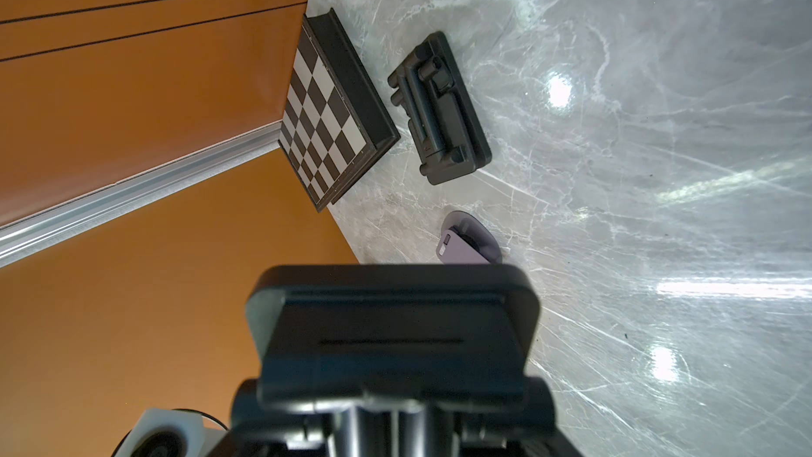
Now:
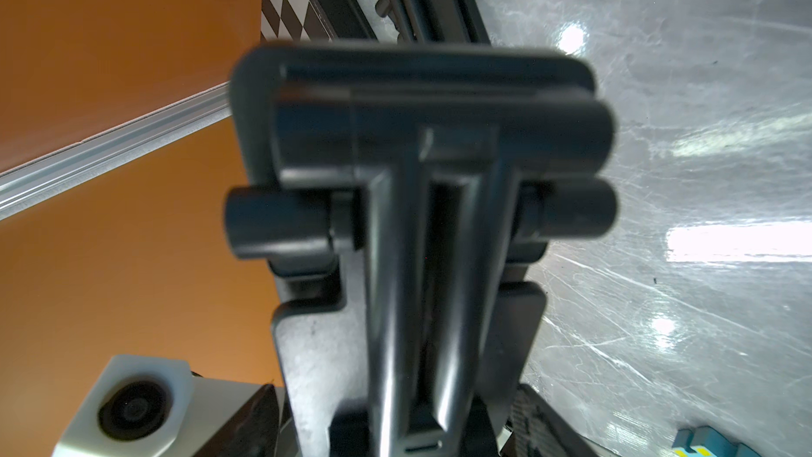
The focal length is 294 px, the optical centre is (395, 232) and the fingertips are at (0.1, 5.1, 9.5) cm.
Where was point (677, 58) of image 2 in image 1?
[624, 168]
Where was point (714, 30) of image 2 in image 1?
[648, 154]
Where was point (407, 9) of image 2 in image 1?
[417, 105]
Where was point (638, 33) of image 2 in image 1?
[595, 146]
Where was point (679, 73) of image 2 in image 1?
[627, 178]
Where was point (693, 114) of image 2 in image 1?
[640, 209]
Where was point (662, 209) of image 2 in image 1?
[625, 277]
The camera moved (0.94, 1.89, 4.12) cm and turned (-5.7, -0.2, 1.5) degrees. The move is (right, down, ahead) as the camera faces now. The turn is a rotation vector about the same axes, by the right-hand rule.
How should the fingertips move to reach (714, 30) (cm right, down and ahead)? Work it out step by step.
Match in image 1: (648, 154)
Lens distortion: small
Without the rotation = (648, 154) rotated by (5.7, 0.2, -1.5) degrees = (656, 114)
Parallax in y = 114 - 30 = 84 px
Pixels from centre = 114 - 232 = -118 px
Depth = (focal length * move down - pixels from centre * move ahead) / parallax = (294 * 1.89 - (-118) * 4.12) / 84 = (555.66 - (-486.16)) / 84 = 1041.82 / 84 = 12.4 cm
Right of the camera ≈ 13.5 cm
Down from the camera ≈ -7.9 cm
Offset = (right, down, depth) - fingertips = (13.5, -7.9, 12.4) - (0.1, 5.1, 9.5) = (13.4, -13.0, 2.9) cm
Would closing now pinch that exact spot? no
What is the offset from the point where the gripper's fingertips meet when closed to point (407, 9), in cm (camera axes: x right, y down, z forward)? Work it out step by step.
Match in image 1: (417, 105)
Lens distortion: small
Without the rotation = (417, 105) rotated by (5.7, 0.2, -1.5) degrees = (415, 68)
Parallax in y = 68 - 9 = 59 px
Pixels from centre = 68 - 232 = -164 px
Depth = (focal length * move down - pixels from centre * move ahead) / parallax = (294 * 1.89 - (-164) * 4.12) / 59 = (555.66 - (-675.68)) / 59 = 1231.34 / 59 = 20.9 cm
Right of the camera ≈ 0.9 cm
Down from the camera ≈ -14.8 cm
Offset = (right, down, depth) - fingertips = (0.9, -14.8, 20.9) - (0.1, 5.1, 9.5) = (0.8, -19.9, 11.4) cm
Would closing now pinch that exact spot? no
